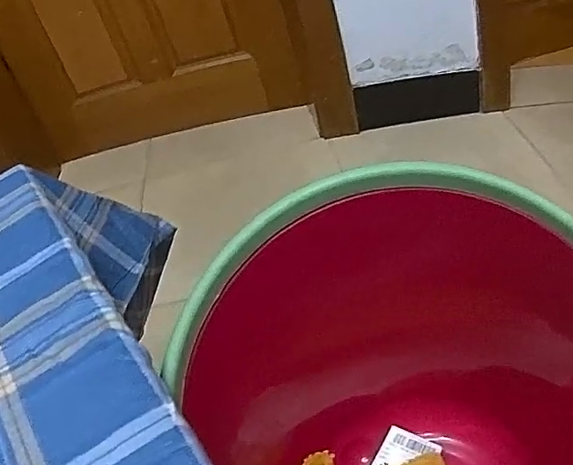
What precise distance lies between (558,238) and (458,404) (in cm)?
19.3

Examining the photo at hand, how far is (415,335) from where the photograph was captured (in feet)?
1.219

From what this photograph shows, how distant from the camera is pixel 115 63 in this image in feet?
4.683

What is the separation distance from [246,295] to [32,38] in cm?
135.9

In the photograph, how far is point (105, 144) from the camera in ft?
5.148

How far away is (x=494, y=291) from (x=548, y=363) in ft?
0.188

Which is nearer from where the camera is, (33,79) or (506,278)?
(506,278)

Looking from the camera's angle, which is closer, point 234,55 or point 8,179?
point 8,179

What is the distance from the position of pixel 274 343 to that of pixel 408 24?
1117mm

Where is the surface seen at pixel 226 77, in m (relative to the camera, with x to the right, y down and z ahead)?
(-0.150, -0.440, 1.488)

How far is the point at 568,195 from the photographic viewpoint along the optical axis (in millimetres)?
1090

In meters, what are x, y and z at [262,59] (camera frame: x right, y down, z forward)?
(-0.049, -0.486, 1.465)

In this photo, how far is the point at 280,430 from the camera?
0.369 metres

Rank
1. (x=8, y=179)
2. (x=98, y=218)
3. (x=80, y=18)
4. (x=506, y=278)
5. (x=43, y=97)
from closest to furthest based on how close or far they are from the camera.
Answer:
(x=506, y=278) < (x=8, y=179) < (x=98, y=218) < (x=80, y=18) < (x=43, y=97)

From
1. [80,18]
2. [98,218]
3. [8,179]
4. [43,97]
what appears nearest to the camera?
[8,179]

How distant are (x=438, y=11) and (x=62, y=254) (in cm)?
119.3

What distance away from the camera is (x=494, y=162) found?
1.215 metres

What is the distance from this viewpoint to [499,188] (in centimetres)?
27.9

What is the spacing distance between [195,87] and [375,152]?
1.782 ft

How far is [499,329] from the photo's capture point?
33.3 cm

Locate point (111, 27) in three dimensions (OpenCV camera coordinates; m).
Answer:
(-0.440, -0.580, 1.358)

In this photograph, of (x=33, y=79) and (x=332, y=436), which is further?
(x=33, y=79)

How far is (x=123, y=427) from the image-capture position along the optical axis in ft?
0.635
